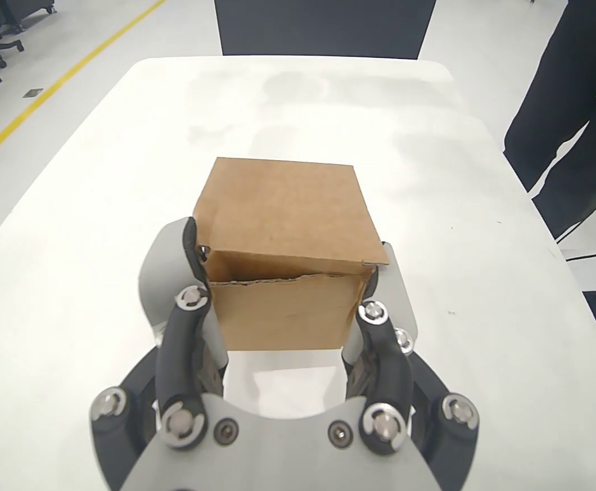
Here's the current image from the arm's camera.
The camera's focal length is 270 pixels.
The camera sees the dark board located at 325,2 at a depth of 84.5 centimetres.
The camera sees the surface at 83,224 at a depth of 27.0 centimetres.
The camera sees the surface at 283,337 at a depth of 13.5 centimetres.
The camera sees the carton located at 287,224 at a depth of 11.5 centimetres.
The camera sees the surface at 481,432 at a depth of 17.7 centimetres.
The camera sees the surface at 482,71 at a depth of 208.8 centimetres.
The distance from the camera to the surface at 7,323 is 20.8 centimetres.
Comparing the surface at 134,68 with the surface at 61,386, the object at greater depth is the surface at 134,68.
